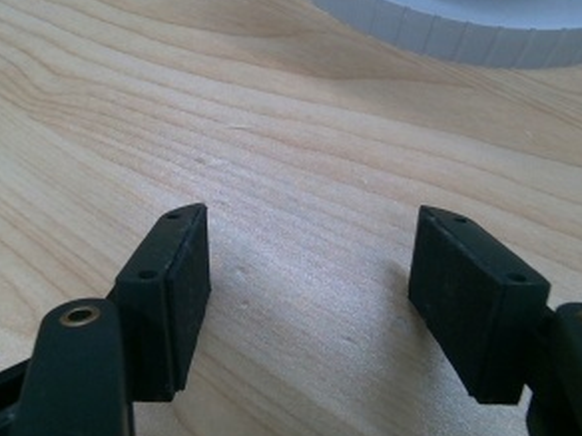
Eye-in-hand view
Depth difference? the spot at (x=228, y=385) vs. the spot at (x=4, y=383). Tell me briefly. Around 35 mm deeper.
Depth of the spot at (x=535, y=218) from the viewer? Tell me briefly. Looks like 121 mm.
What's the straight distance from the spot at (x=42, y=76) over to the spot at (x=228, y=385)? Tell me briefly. I'd say 120 mm.
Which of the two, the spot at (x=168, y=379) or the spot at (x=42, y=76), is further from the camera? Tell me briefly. Farther: the spot at (x=42, y=76)
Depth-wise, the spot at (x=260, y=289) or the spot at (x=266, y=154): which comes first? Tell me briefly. The nearer one is the spot at (x=260, y=289).
